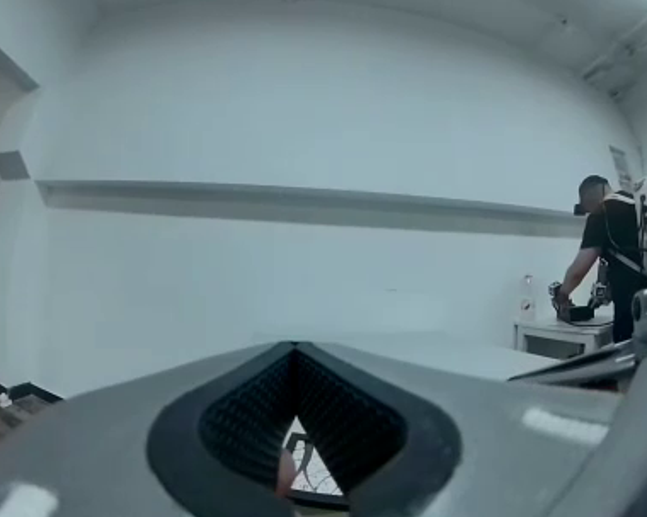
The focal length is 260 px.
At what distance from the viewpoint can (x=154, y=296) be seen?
118.4cm

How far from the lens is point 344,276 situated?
1308 millimetres

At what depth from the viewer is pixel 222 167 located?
1127 mm

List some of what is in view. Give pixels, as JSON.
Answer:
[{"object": "person", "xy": [613, 254]}]

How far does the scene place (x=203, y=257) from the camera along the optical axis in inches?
48.32

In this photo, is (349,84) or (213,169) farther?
(349,84)

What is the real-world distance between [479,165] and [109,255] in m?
2.15

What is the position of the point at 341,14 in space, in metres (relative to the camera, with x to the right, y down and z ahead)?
(0.175, -1.634, 1.272)

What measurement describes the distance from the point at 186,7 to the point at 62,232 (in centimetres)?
181.6

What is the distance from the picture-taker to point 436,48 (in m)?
1.34

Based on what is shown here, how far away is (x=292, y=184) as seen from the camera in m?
1.16

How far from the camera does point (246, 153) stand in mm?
1146

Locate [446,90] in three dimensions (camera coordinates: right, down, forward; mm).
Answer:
(796, -997, 1316)

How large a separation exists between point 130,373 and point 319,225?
4.315ft

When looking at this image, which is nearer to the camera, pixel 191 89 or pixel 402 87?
pixel 191 89

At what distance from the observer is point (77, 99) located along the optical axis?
101.7 cm

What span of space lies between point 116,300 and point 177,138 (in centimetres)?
95.4
